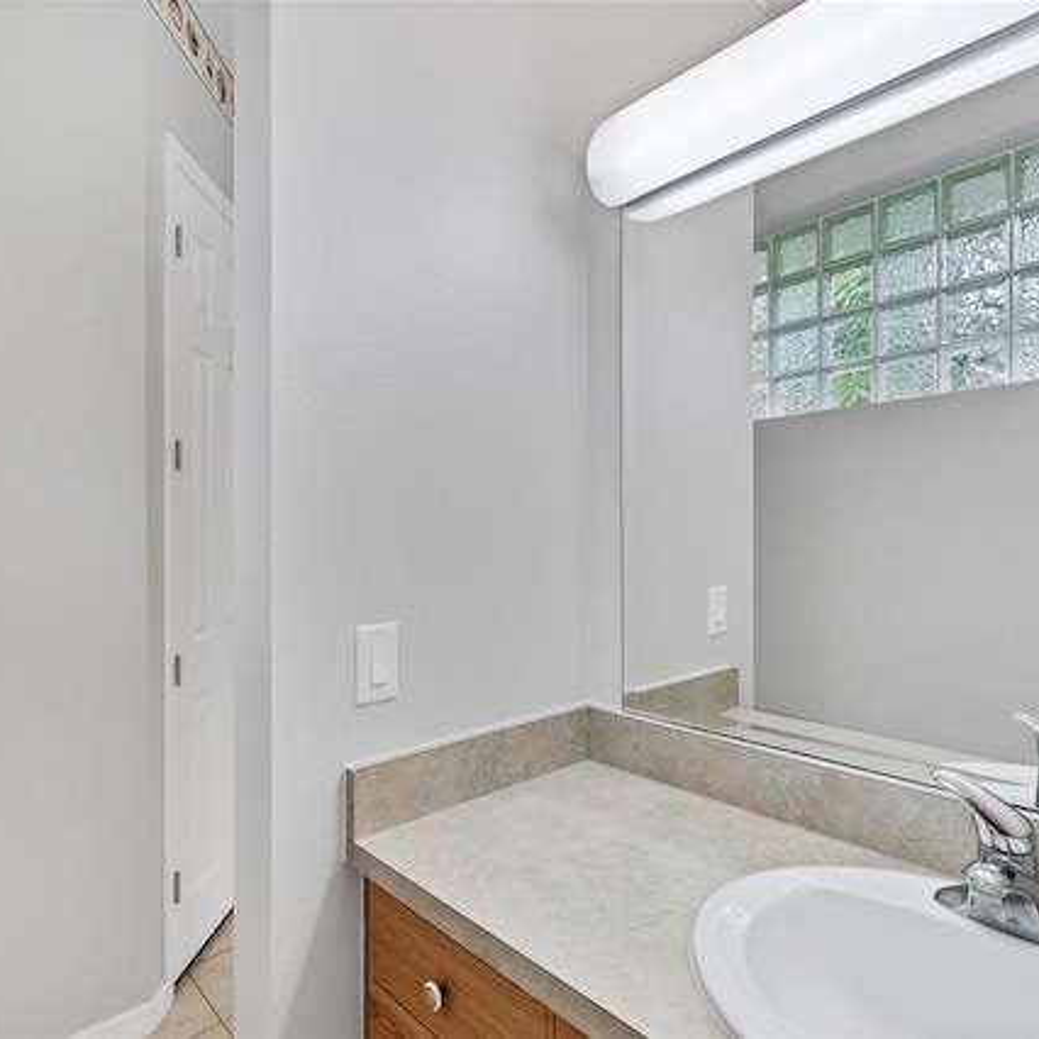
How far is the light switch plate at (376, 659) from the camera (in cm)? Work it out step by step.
Edges: (376, 623), (376, 703)
Actual size: about 11.4 cm
Size in pixels = 703 - 623 = 80 px
Focal length: about 730 px
Distance from the camera = focal length * actual size / size in pixels = 730 * 11.4 / 80 = 104.0 cm
